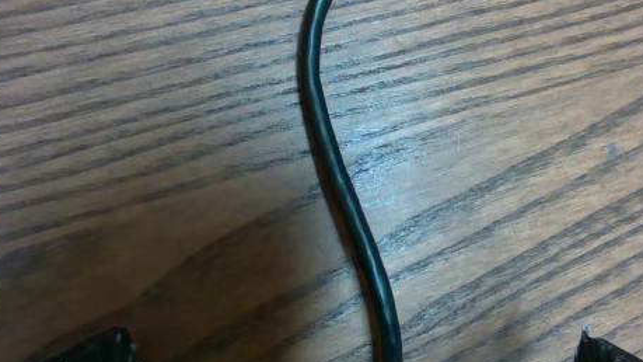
is the camera less than 2.9 inches away from the surface at (x=16, y=270)
True or false? -> False
Find the distance between the surface at (x=563, y=329) and the camera. -> Around 4.4 inches
So how far away from us is the surface at (x=336, y=13) in this picture? -> Around 4.4 inches
Between the surface at (x=527, y=230) and the surface at (x=636, y=83), how far is it? -> Around 2.0 inches
distance camera the surface at (x=527, y=230) -> Around 4.4 inches
Find the distance between the surface at (x=331, y=159) and the camera. -> Around 4.2 inches
